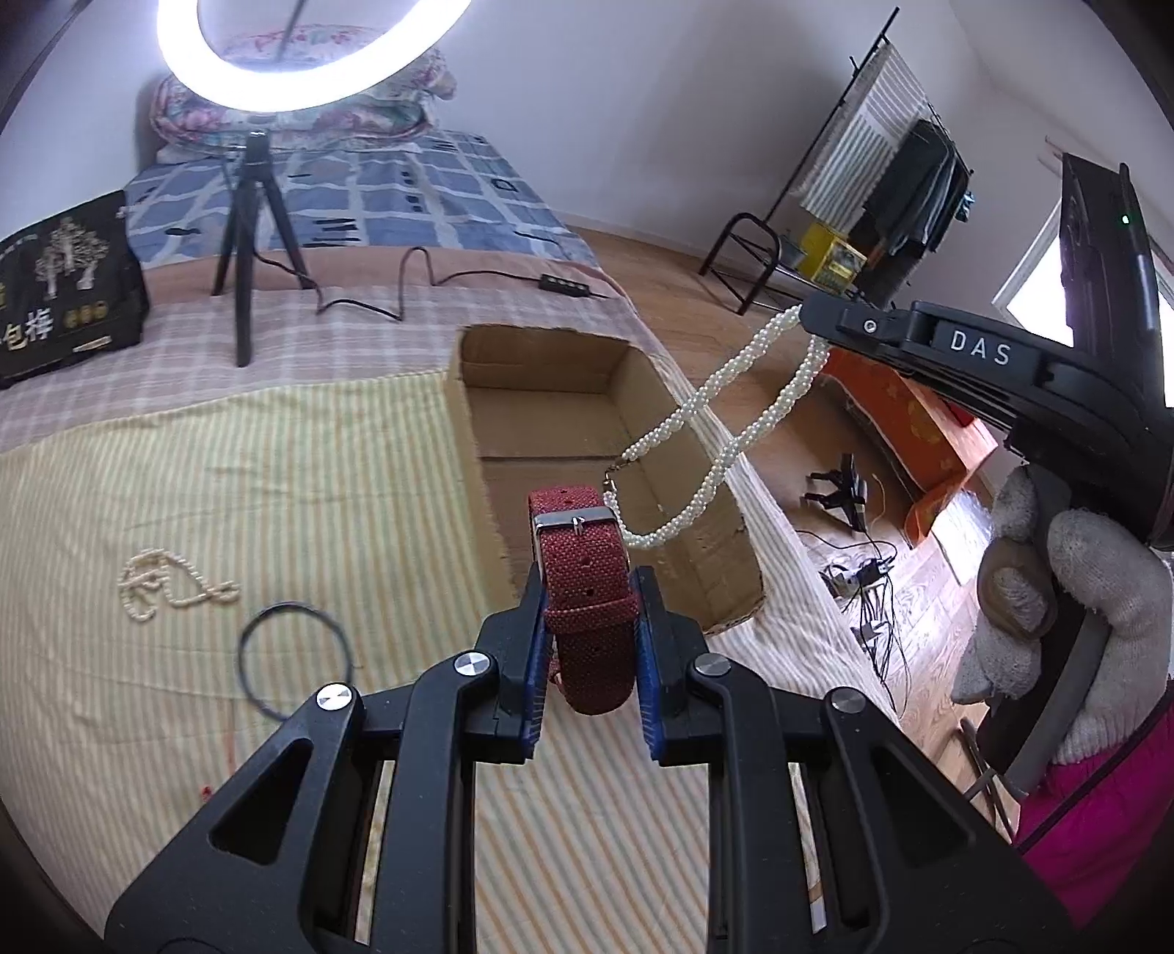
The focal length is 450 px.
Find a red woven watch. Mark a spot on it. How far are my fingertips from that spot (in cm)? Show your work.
Where the fingertips would meet: pixel (588, 581), depth ≈ 13.1 cm
Red woven watch: pixel (593, 607), depth ≈ 9.4 cm
Ahead = object depth - fingertip depth = 9.4 - 13.1 = -3.7 cm
Right of the fingertips ≈ 0.1 cm
Down from the fingertips ≈ -0.4 cm
Distance = √(ahead² + right² + down²) = √((-3.7)² + 0.1² + (-0.4)²) = 3.7 cm
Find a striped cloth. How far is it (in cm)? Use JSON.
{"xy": [601, 842], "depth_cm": 18.9}
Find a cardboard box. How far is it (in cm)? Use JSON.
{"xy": [560, 402], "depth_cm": 40.2}
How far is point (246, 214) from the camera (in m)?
0.25
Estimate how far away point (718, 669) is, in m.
0.08
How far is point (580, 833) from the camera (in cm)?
19.0
